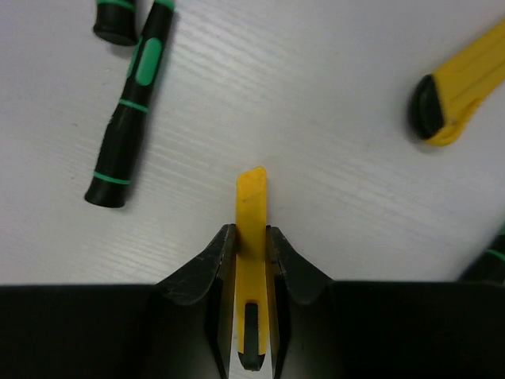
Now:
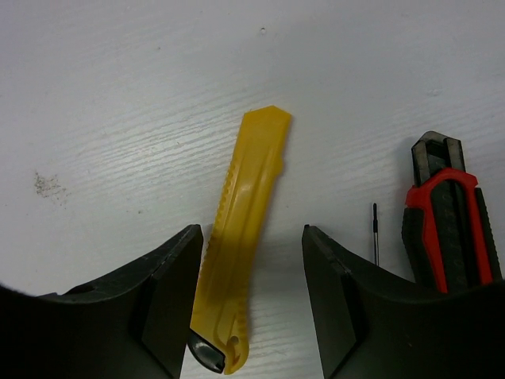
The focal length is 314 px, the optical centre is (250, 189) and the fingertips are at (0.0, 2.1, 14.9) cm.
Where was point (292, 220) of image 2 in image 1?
out of view
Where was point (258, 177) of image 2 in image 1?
out of view
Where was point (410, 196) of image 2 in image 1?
out of view
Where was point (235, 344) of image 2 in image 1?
[451, 126]
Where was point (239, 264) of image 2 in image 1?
out of view
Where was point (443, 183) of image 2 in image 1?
out of view
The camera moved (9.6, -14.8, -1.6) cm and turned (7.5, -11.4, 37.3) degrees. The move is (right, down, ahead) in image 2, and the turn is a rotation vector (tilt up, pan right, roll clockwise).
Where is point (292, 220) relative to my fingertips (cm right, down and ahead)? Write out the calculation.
In image 1: out of view, so can't triangulate
Depth by eye ≈ 15.2 cm
Right of the camera = (x − centre x) × depth ÷ focal length = (292 − 250) × 15.2 ÷ 314 = 2.0 cm
Down from the camera = (y − centre y) × depth ÷ focal length = (220 − 189) × 15.2 ÷ 314 = 1.5 cm
From the fingertips = (right, down, depth) − fingertips = (2.0, 1.5, 15.2) − (0.0, 2.1, 14.9) = (2.0, -0.6, 0.3) cm
Between the fingers? maybe
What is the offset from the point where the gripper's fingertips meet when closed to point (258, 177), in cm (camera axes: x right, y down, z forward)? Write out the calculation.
In image 1: out of view, so can't triangulate
Depth by eye ≈ 14.7 cm
Right of the camera = (x − centre x) × depth ÷ focal length = (258 − 250) × 14.7 ÷ 314 = 0.4 cm
Down from the camera = (y − centre y) × depth ÷ focal length = (177 − 189) × 14.7 ÷ 314 = -0.6 cm
From the fingertips = (right, down, depth) − fingertips = (0.4, -0.6, 14.7) − (0.0, 2.1, 14.9) = (0.4, -2.7, -0.2) cm
Between the fingers? no
